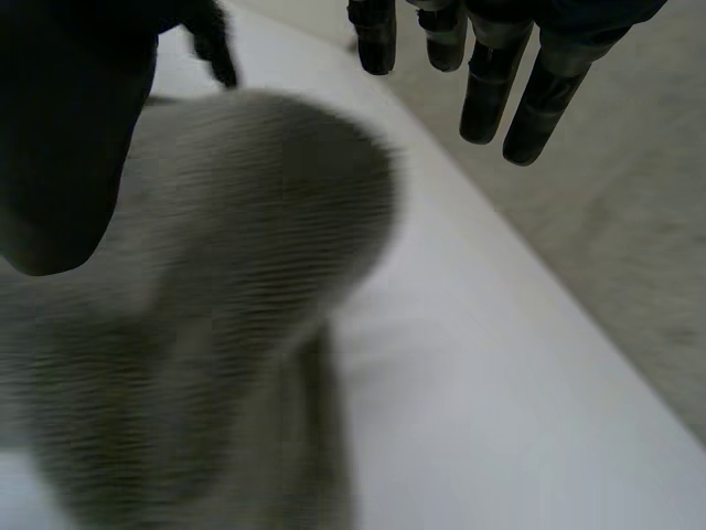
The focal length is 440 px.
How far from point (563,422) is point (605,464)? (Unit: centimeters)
5.4

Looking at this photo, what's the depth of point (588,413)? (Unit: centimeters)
45.1

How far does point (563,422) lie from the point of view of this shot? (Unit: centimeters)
42.4

